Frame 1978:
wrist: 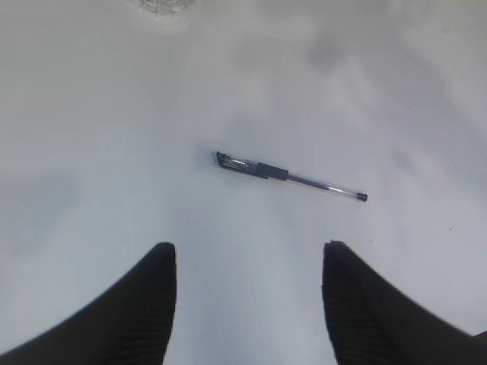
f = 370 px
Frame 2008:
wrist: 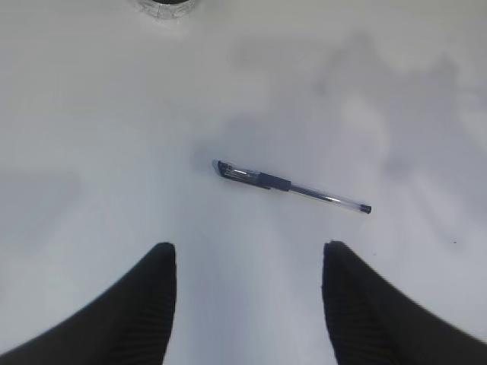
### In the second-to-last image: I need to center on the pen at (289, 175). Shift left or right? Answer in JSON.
{"estimate": "right"}

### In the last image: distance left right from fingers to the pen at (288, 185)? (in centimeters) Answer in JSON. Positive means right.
{"right_cm": 3.7}

